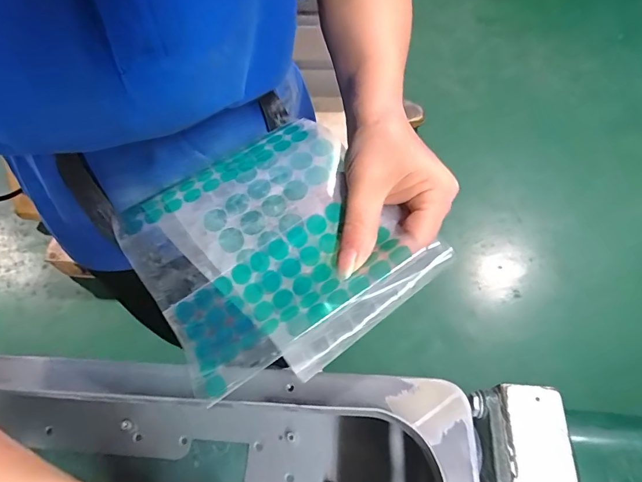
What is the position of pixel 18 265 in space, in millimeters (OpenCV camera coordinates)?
(-943, 78, 1279)

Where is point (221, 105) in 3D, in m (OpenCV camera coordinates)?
(-0.072, -0.097, 0.298)

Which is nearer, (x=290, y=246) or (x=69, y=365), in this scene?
(x=290, y=246)

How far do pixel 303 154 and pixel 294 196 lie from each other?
3.2 cm

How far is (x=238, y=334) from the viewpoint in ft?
0.746

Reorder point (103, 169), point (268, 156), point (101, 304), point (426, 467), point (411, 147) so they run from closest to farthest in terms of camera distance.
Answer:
1. point (411, 147)
2. point (268, 156)
3. point (426, 467)
4. point (103, 169)
5. point (101, 304)

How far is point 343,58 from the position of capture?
11.53 inches

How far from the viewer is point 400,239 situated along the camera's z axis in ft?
0.727

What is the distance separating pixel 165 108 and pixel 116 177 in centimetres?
13.0

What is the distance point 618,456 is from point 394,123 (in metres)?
0.312

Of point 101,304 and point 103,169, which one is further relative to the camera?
point 101,304

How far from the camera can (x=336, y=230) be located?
0.779 ft

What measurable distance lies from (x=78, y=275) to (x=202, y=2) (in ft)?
4.041

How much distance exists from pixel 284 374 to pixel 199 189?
0.416ft

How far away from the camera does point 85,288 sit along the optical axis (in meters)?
1.252

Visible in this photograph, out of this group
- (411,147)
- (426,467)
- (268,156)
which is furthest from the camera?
(426,467)

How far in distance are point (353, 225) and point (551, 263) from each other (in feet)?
6.155

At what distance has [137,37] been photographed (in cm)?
21.8

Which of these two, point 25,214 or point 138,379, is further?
point 25,214

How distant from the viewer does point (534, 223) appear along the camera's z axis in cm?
185.6

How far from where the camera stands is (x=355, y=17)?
290mm

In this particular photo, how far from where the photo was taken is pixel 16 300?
1.231 m

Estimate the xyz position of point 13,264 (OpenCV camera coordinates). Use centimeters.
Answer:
(-96.1, 7.4, 128.2)
